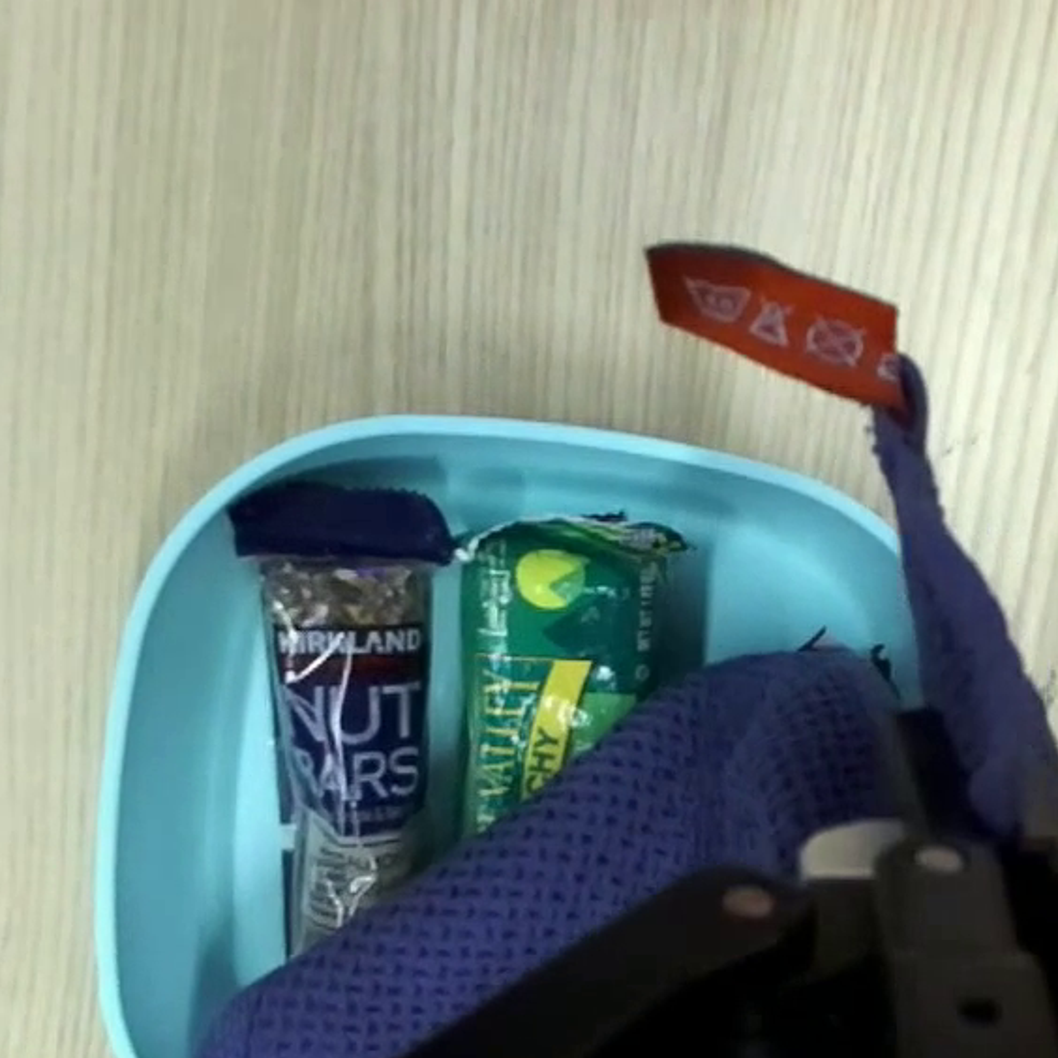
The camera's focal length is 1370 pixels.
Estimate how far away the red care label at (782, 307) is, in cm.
29.7
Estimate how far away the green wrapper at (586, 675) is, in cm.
29.1
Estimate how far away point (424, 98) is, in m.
0.292
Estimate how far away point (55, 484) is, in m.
0.300
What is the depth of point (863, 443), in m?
0.315
